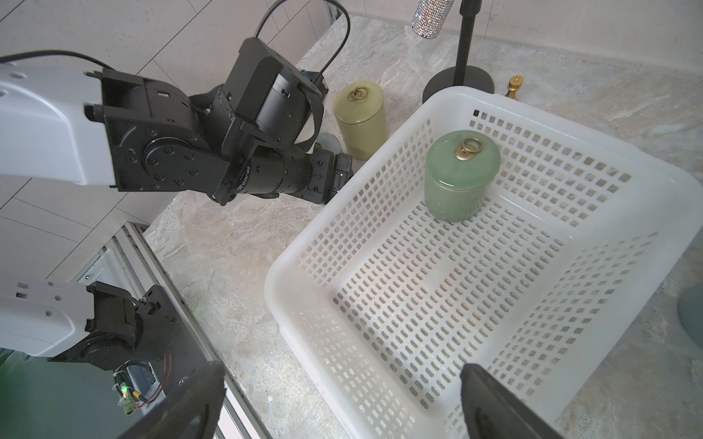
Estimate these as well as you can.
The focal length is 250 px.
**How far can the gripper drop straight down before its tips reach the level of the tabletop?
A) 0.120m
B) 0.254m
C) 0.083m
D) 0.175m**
B

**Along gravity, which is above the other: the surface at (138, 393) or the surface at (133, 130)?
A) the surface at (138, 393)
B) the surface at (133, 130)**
B

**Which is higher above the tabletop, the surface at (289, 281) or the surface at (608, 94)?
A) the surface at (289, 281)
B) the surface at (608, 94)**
A

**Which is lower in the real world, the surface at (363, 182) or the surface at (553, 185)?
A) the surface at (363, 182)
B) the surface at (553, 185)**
B

